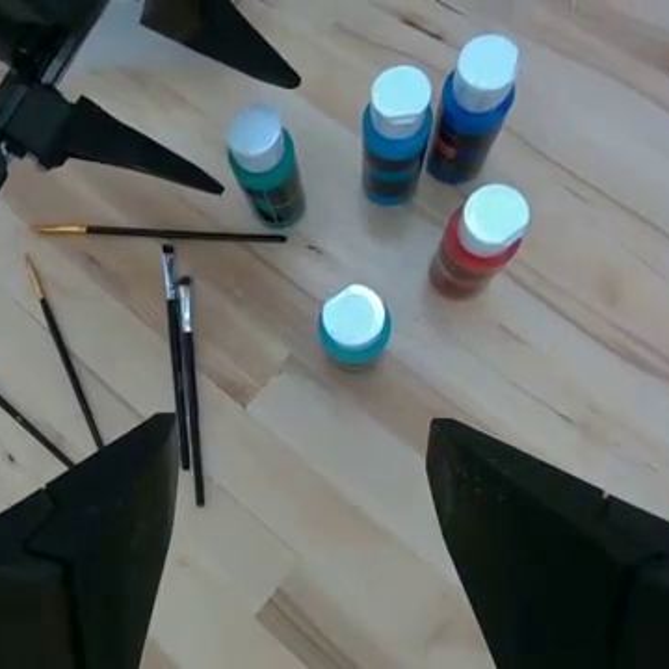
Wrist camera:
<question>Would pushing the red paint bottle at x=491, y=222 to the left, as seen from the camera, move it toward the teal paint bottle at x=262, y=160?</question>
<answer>yes</answer>
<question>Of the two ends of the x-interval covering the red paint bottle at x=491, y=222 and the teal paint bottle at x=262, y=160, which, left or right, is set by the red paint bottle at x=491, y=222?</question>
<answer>right</answer>
